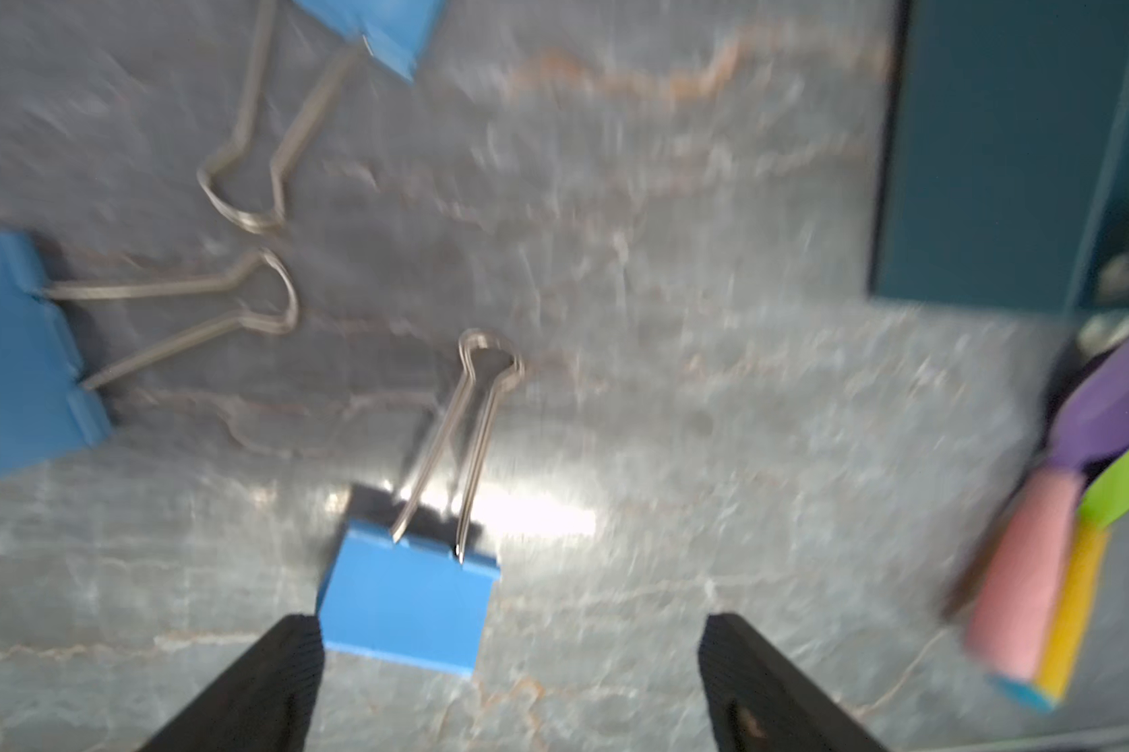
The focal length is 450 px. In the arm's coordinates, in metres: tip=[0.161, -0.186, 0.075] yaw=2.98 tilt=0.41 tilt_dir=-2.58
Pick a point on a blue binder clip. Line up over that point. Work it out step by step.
Blue binder clip: pixel (405, 593)
Going straight down, the gripper lands at: (443, 500)
Gap right in the image ≈ -0.015 m
Gap up in the image ≈ -0.019 m
Image right, in the arm's axes = (cos(yaw), sin(yaw)) = (cos(2.98), sin(2.98)) = (-0.987, 0.161)
Image up, in the arm's axes = (-sin(yaw), cos(yaw)) = (-0.161, -0.987)
Move = gap right · image right + gap up · image up = -0.015 · (-0.987, 0.161) + (-0.019) · (-0.161, -0.987) = (0.018, 0.016) m
New position = tip + move = (0.161, -0.186) + (0.018, 0.016) = (0.179, -0.170) m
Distance to move = √(0.018² + 0.016²) = 0.024 m
Lined up before the move (within 0.02 m)? 0.024 ≥ 0.02, so no
